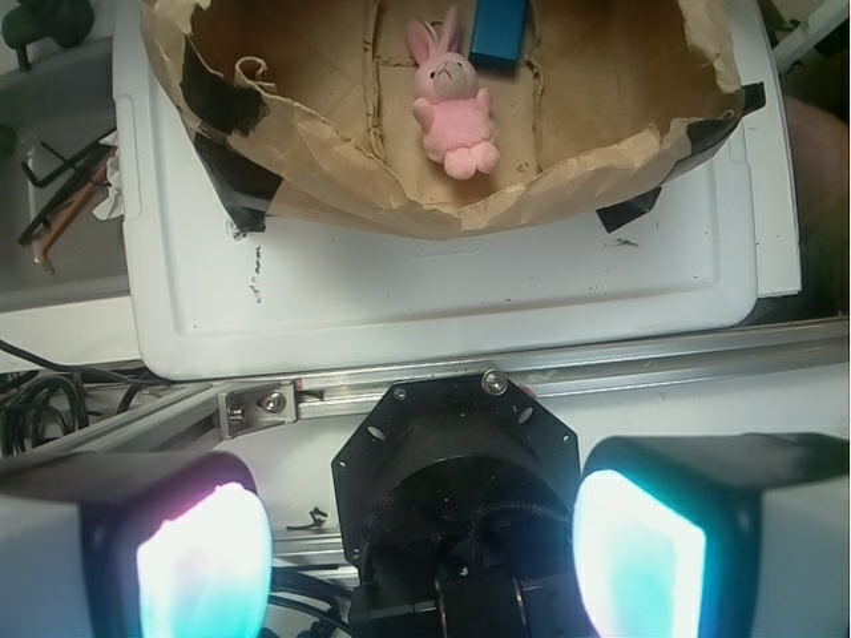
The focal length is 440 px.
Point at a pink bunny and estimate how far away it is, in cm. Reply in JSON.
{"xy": [450, 105], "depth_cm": 24.8}
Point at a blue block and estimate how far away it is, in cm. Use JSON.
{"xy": [497, 29], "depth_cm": 26.0}
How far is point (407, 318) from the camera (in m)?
0.287
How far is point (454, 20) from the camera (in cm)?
26.7
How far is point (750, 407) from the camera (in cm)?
28.3
